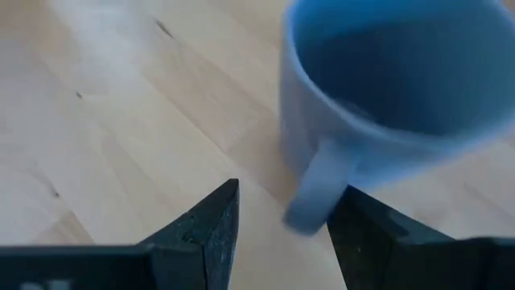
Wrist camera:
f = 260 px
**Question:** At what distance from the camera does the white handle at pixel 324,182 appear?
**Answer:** The white handle at pixel 324,182 sits about 8.5 cm away.

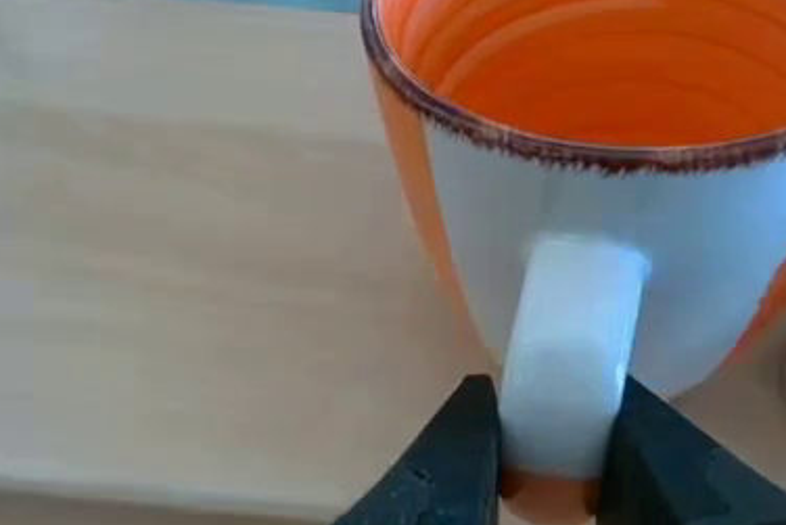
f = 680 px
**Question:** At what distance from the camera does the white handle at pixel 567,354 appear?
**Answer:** The white handle at pixel 567,354 sits about 9.0 cm away.

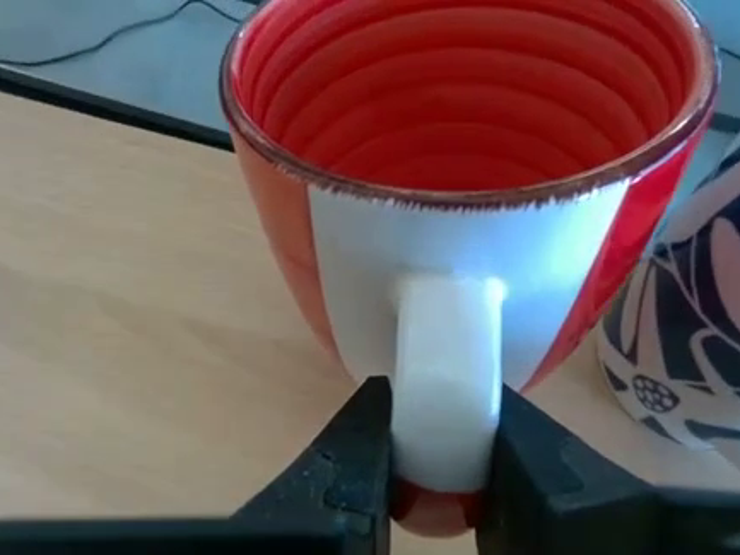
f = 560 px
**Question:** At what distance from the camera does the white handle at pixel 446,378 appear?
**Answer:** The white handle at pixel 446,378 sits about 8.0 cm away.

